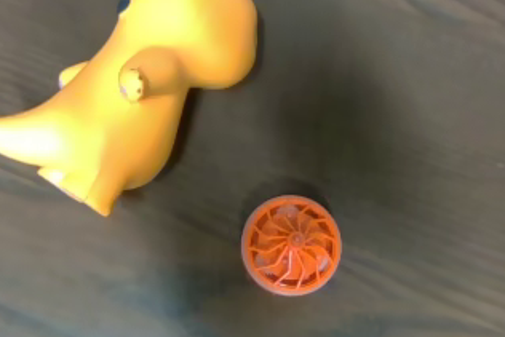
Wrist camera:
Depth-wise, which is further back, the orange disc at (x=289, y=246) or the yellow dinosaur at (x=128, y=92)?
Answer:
The orange disc
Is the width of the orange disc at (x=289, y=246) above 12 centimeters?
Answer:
No
